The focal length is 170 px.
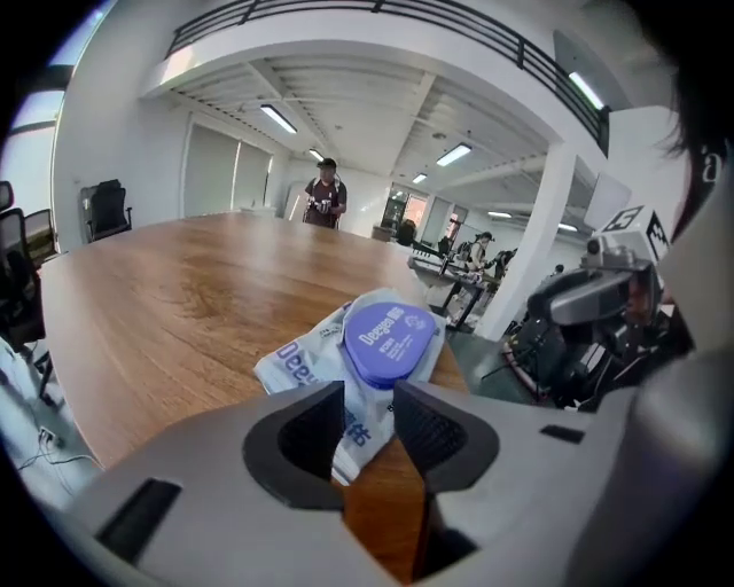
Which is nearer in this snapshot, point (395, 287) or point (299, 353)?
point (299, 353)

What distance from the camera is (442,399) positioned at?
3.03 inches

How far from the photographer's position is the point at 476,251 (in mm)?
3052

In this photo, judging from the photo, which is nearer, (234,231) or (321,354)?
(321,354)

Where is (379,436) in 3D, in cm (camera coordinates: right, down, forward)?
(0.7, 9.5, 9.5)

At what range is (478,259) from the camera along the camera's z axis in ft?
10.050

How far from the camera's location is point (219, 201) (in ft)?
10.472

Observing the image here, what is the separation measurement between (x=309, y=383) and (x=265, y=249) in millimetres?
372

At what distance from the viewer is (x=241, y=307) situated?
180 millimetres

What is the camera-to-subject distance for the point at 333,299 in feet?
0.829

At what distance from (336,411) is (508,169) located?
13.011 ft

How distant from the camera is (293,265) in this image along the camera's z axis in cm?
32.6

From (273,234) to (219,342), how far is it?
485 millimetres

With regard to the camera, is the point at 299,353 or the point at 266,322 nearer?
the point at 299,353

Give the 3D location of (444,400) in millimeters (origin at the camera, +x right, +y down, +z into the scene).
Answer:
(38, 54, 75)

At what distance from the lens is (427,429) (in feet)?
0.231

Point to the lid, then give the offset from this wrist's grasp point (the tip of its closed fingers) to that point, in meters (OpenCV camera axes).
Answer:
[390,338], offset (0.012, -0.011, 0.047)
